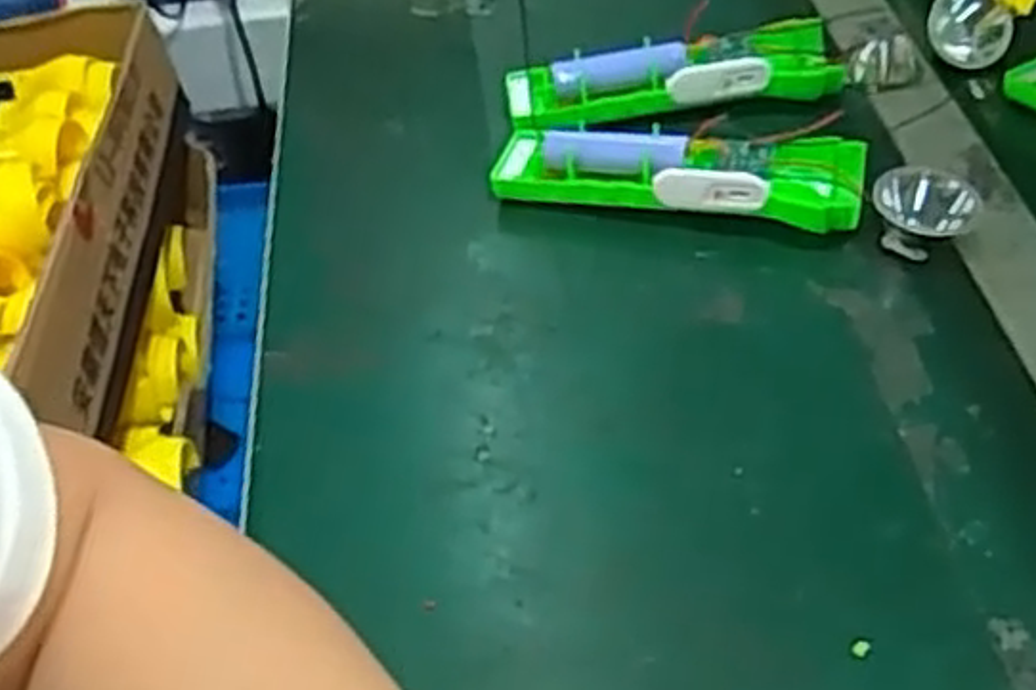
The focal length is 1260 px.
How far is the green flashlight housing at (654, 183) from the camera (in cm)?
57.1
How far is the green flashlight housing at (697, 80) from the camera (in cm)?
62.7
